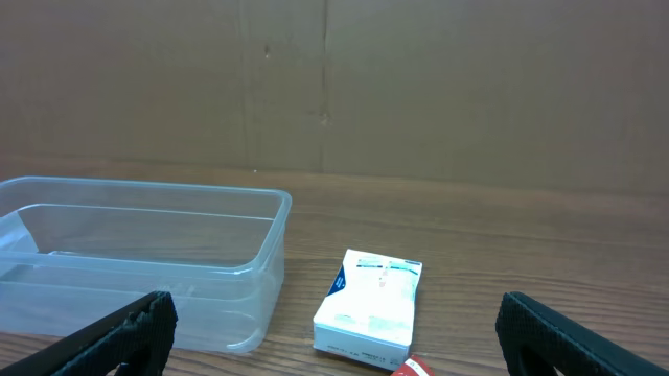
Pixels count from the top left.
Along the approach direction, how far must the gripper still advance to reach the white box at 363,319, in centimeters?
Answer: 13.9
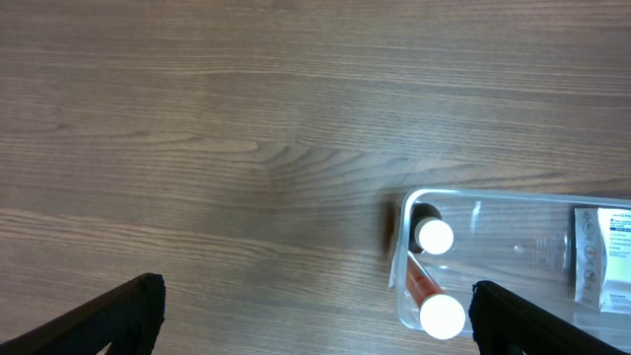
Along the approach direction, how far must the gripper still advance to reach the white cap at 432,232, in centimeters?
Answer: 15.8
